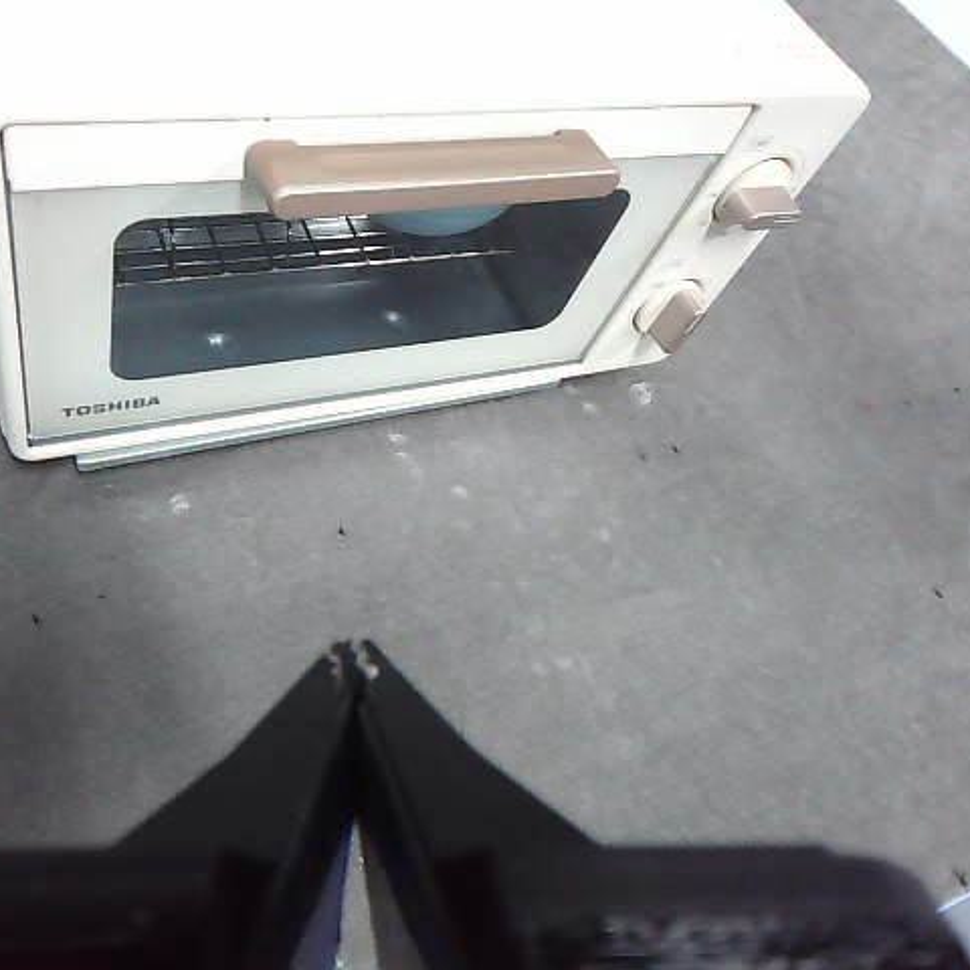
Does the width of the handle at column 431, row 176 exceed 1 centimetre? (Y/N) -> Y
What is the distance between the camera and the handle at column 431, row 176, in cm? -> The camera is 30.7 centimetres from the handle at column 431, row 176.
